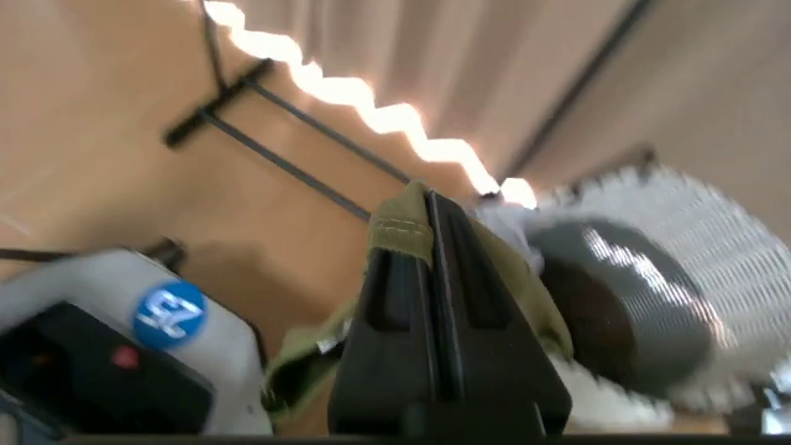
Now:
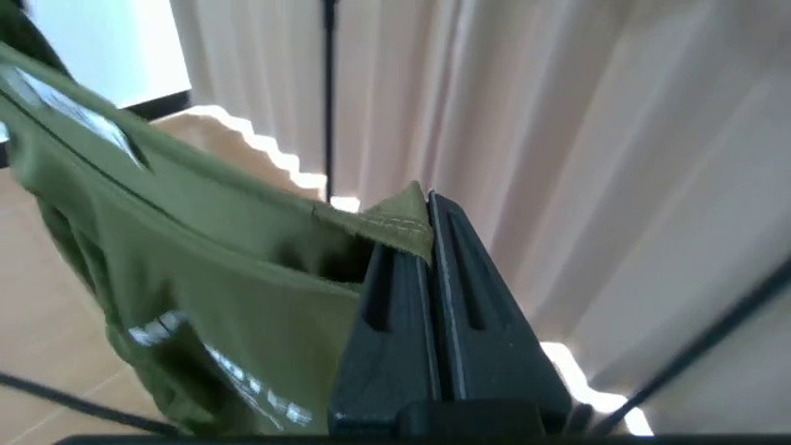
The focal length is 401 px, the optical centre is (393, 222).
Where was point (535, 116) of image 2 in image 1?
out of view
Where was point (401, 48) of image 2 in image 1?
out of view
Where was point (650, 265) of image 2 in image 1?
[552, 37]
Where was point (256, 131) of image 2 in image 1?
out of view
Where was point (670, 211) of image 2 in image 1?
out of view
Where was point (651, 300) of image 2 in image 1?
[551, 80]
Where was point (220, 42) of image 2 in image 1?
out of view
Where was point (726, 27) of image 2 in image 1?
out of view
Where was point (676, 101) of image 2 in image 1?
out of view
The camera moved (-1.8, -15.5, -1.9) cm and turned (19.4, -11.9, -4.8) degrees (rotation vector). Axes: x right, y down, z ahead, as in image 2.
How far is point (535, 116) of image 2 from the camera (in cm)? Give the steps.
Same point in image 1: out of view, so can't triangulate
Estimated depth: about 80.0 cm
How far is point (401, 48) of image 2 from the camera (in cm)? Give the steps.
Same point in image 1: out of view, so can't triangulate
Estimated depth: about 87.8 cm
